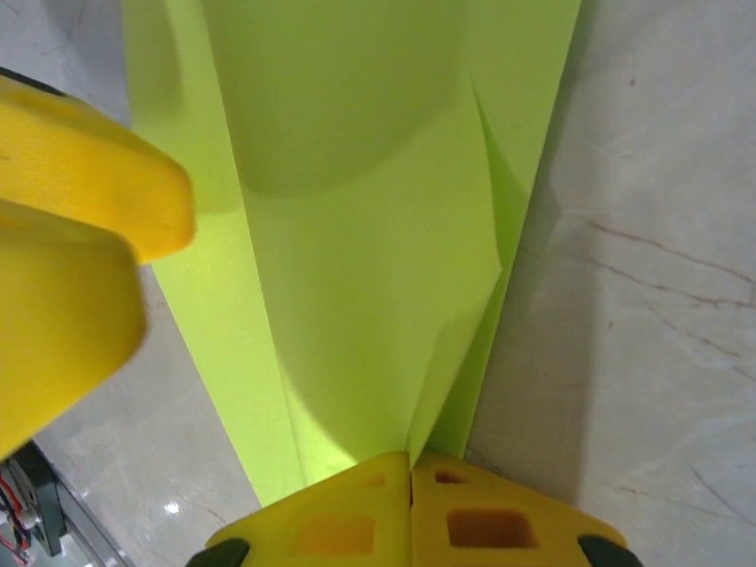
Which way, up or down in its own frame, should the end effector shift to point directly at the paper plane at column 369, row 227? Move the gripper up.
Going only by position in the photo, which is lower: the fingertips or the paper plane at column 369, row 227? The fingertips are lower in the photo.
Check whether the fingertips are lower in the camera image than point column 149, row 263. Yes.
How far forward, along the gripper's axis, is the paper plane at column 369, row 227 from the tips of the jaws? Around 0.8cm to go.
